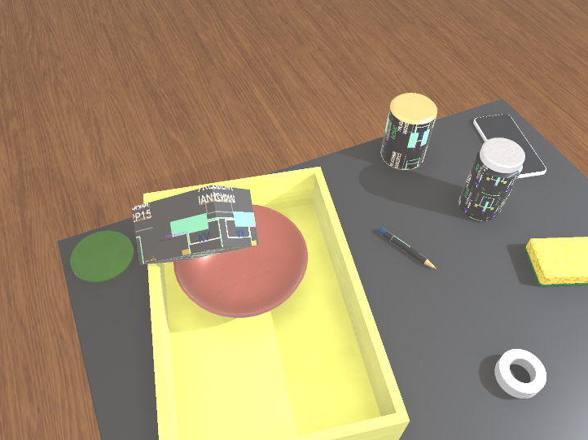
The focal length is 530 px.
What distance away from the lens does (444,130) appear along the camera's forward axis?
3.121ft

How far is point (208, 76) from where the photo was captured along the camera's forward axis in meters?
2.05

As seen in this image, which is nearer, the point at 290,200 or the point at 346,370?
the point at 346,370

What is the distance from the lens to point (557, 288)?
0.75 metres

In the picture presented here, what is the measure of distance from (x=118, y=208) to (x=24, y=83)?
778mm

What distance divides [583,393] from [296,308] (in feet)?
1.23

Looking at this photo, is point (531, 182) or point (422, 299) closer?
point (422, 299)

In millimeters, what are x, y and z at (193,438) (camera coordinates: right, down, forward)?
(-117, 254, 617)

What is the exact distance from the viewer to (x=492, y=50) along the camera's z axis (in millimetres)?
2187

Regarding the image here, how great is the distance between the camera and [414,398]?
65.3 centimetres

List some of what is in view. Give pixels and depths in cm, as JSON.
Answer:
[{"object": "jar", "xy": [491, 178], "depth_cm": 74.7}, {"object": "pen", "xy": [405, 247], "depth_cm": 78.0}, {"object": "bowl", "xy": [248, 270], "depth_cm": 75.5}]

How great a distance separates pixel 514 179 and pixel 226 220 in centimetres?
42.0

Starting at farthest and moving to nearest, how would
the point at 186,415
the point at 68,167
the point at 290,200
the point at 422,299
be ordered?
1. the point at 68,167
2. the point at 290,200
3. the point at 422,299
4. the point at 186,415

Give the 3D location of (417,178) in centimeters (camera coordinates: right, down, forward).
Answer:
(20.6, -6.9, 87.8)

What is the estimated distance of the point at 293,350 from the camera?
0.69 m

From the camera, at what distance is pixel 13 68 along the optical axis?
2062mm

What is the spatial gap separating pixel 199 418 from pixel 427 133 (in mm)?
532

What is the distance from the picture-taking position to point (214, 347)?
2.252ft
